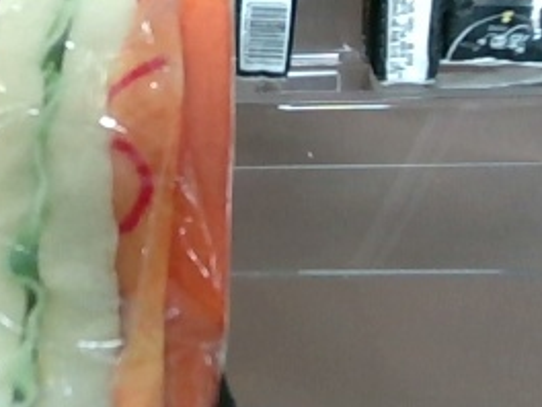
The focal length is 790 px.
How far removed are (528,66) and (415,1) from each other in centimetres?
6.9

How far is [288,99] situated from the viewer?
0.33 meters

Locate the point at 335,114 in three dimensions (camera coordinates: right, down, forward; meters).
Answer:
(0.037, -0.054, 0.478)

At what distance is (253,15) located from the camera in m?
0.32

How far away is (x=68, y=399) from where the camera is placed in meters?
0.10

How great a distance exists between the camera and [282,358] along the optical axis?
0.53 metres

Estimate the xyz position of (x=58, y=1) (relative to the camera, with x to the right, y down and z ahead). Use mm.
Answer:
(-32, -31, 115)

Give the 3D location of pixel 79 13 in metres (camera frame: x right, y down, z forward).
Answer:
(-0.029, -0.028, 0.114)

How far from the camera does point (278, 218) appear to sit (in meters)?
0.50

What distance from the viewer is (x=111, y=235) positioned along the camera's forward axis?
110 mm

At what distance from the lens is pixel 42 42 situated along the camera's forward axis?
0.371ft

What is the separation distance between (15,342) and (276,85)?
329 mm

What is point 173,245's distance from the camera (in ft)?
0.38

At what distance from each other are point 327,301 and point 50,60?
1.362 ft

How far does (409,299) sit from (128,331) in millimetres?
425

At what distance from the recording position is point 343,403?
0.54 m

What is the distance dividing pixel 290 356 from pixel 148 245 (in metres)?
0.42

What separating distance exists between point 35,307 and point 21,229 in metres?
0.01
